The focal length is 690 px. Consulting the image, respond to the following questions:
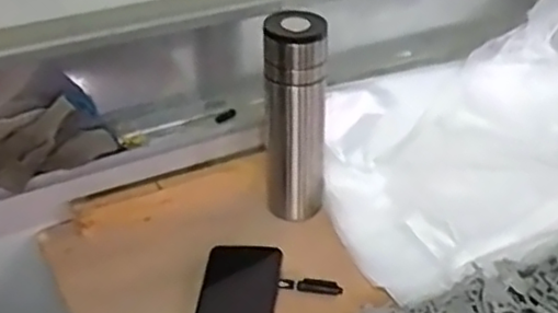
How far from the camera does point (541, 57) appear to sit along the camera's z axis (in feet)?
2.930

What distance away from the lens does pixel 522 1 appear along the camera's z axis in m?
0.997

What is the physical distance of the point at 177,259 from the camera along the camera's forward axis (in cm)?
75.5

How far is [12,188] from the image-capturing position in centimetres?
71.5

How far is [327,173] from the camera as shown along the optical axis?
79.4cm

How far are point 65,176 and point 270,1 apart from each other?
11.00 inches

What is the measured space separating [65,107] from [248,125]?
21.9cm

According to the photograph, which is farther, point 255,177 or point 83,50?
point 255,177

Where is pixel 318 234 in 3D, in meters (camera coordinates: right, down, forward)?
(0.045, 0.089, 0.787)

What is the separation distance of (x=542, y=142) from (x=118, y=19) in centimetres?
49.1

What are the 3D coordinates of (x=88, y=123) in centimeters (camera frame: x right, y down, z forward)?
(-19.3, -3.4, 73.6)

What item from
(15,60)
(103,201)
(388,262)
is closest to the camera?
(15,60)

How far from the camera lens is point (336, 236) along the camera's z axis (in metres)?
0.771

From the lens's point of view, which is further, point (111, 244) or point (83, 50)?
point (111, 244)

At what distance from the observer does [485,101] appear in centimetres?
83.0

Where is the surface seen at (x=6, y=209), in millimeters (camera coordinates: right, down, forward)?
(-284, 56, 763)

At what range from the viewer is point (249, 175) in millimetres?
836

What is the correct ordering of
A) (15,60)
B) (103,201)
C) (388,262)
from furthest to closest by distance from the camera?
(103,201), (388,262), (15,60)

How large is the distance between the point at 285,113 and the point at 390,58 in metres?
0.258

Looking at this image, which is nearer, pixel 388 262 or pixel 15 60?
pixel 15 60

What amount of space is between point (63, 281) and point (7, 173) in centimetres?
12.5

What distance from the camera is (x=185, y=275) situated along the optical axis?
2.415ft

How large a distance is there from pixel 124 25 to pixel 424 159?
1.117ft
